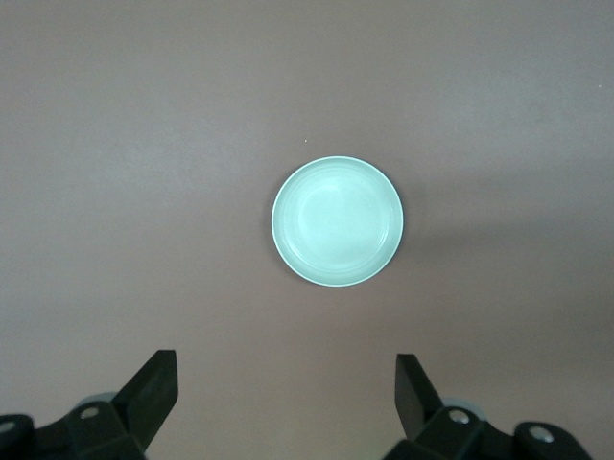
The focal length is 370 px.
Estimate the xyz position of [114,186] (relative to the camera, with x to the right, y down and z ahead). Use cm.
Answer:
(-28.4, -7.1, 54.0)

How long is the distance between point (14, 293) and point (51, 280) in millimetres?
63

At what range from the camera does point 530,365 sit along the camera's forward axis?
0.558 meters

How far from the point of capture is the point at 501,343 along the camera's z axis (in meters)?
0.554

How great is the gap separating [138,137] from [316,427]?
51.5 centimetres

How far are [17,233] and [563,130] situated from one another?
2.625 feet

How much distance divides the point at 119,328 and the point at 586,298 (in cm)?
70.2

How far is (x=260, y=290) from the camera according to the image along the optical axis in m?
0.558

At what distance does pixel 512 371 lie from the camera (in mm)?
560

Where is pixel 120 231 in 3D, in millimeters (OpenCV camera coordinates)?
(-281, -5, 551)

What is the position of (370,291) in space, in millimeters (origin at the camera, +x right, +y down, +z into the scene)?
(90, 84, 551)

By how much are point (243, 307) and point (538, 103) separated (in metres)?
0.503

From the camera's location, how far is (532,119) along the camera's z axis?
0.501m

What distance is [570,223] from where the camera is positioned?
522 mm

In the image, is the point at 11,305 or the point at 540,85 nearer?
the point at 540,85

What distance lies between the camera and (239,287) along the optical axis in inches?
22.00

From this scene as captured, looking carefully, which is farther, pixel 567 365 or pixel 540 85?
pixel 567 365

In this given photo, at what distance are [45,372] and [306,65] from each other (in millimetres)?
621

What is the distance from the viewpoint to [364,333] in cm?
56.1

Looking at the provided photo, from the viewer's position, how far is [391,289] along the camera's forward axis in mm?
549

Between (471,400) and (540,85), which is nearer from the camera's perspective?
(540,85)
